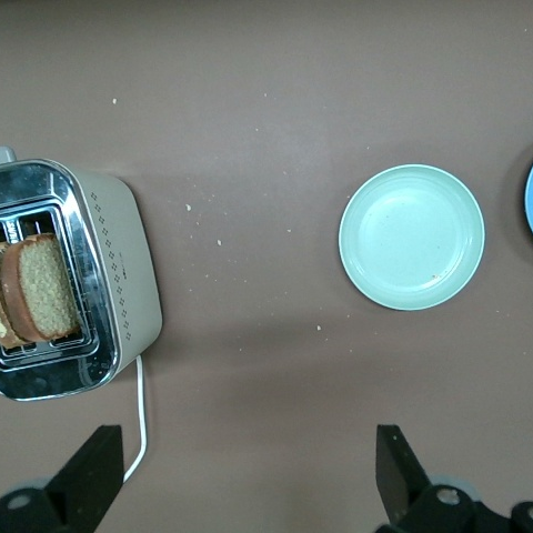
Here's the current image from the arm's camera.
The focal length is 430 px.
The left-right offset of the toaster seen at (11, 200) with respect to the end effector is 10.2in left.
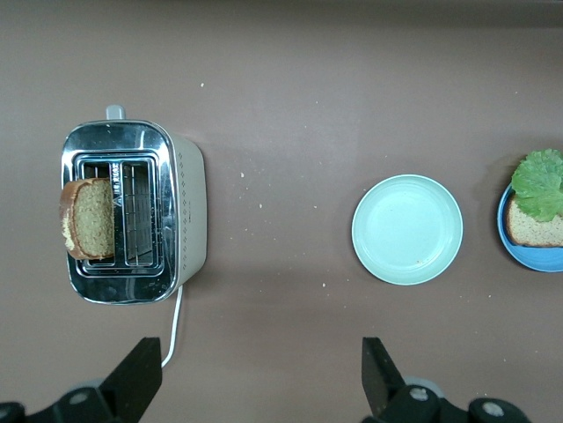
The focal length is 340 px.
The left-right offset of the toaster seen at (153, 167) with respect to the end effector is 6.3in left.
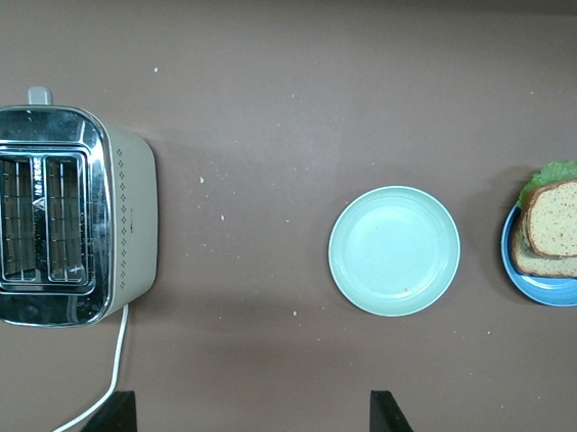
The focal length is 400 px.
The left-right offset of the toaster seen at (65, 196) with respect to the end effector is 9.4in left.
